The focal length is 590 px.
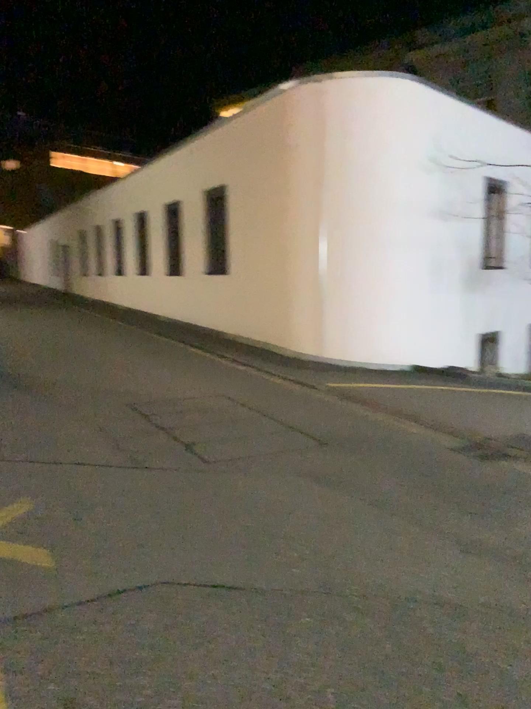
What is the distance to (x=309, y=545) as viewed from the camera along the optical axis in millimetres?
3311

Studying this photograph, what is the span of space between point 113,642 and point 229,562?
807mm

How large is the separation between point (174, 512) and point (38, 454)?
1555mm

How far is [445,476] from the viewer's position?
4.44 meters

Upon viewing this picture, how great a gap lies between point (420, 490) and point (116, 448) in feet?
7.92

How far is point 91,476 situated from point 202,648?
2.09 meters

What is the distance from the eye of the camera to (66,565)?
3027mm

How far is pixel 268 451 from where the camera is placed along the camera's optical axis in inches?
194

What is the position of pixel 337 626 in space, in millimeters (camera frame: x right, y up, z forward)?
(320, -1223, 2586)

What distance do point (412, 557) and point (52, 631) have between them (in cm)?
185

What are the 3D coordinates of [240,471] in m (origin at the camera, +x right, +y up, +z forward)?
(-0.18, -0.94, 4.47)

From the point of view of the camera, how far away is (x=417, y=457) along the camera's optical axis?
488 cm

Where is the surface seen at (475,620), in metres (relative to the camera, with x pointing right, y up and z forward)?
(0.95, -1.23, 2.66)

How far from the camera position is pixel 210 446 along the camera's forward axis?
5.00 metres

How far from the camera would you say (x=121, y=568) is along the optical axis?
119 inches

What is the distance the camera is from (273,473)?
4434mm

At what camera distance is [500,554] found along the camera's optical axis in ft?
10.8
